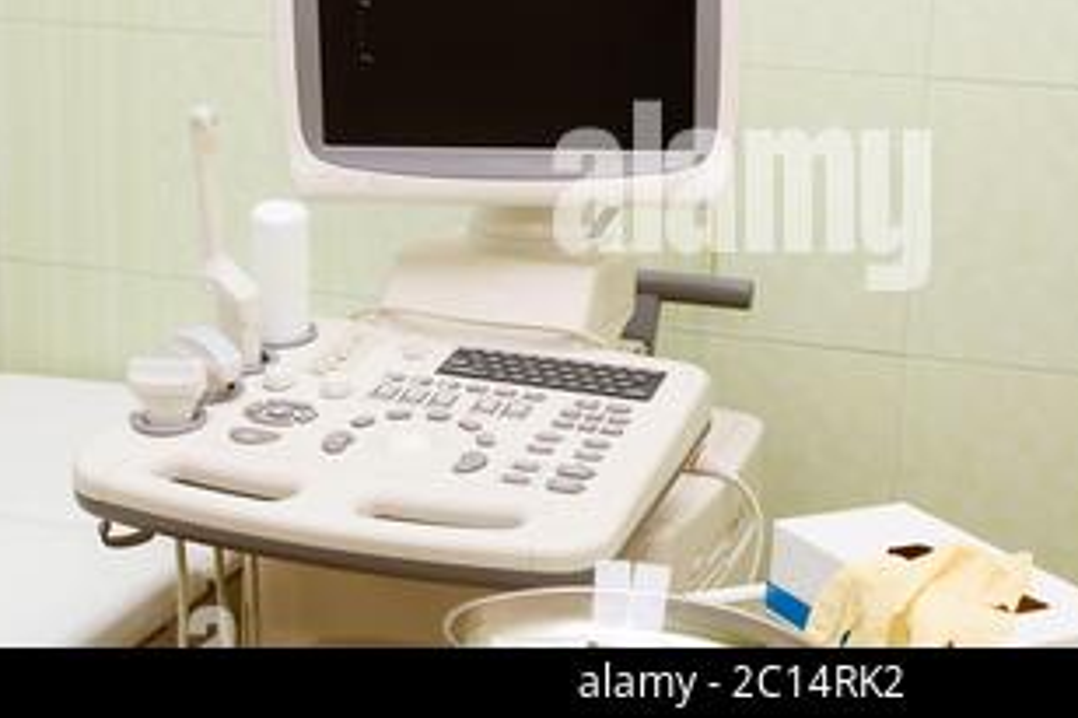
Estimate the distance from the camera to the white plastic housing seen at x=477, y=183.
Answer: Around 1.61 meters.
